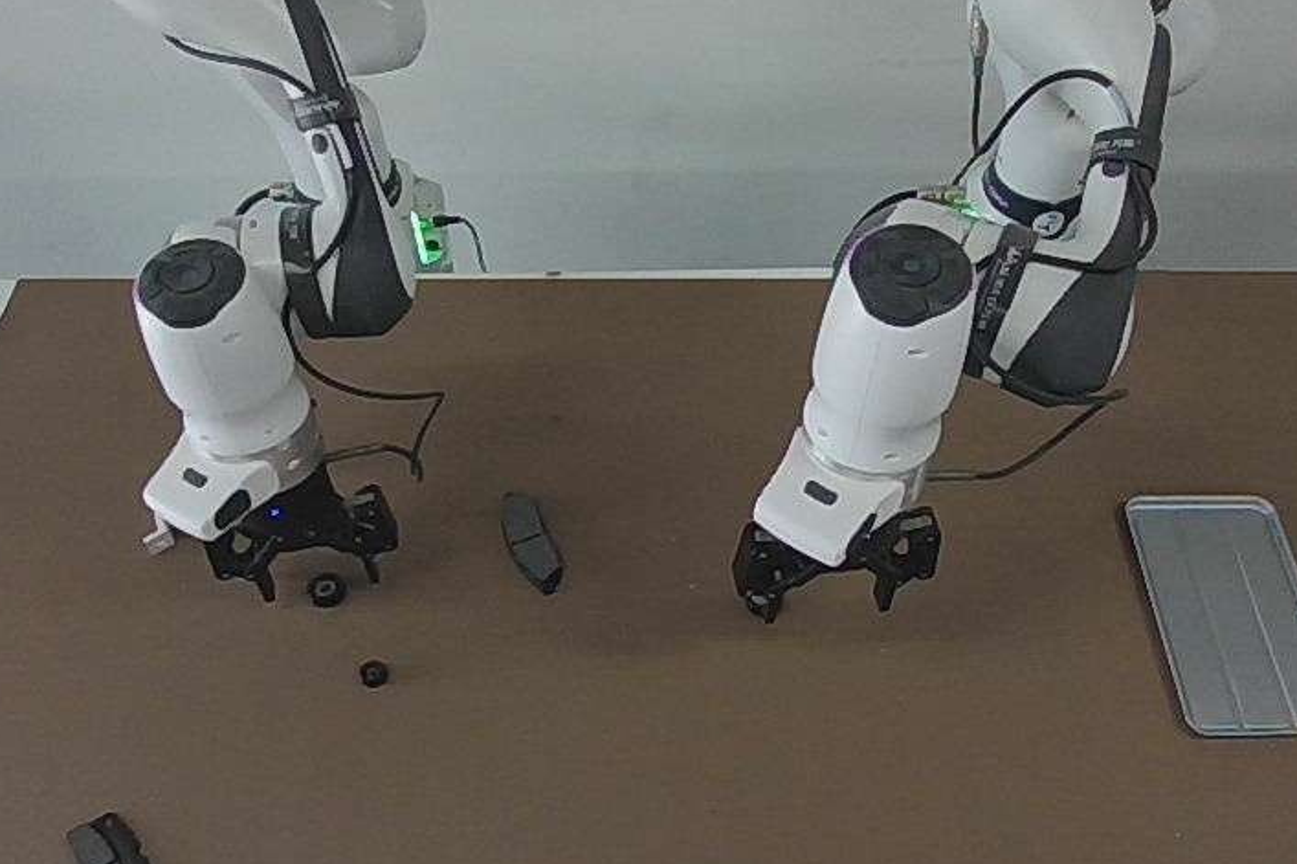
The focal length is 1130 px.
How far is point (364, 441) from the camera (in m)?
1.103
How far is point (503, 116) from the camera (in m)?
1.806
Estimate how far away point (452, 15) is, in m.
1.663
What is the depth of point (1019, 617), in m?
1.000
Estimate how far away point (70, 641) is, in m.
0.969
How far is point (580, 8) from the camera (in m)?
1.660
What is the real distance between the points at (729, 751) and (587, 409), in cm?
38.9
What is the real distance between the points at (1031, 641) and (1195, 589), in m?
0.164
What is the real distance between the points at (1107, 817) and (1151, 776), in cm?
5.4
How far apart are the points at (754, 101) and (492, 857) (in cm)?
132.9
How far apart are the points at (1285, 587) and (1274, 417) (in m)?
0.206
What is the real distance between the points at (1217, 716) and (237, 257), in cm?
83.5
